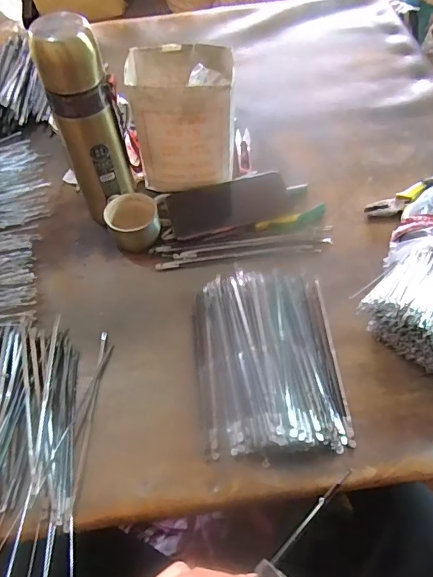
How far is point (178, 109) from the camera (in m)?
0.52
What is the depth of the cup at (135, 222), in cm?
55.8
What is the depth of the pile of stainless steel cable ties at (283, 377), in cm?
45.4
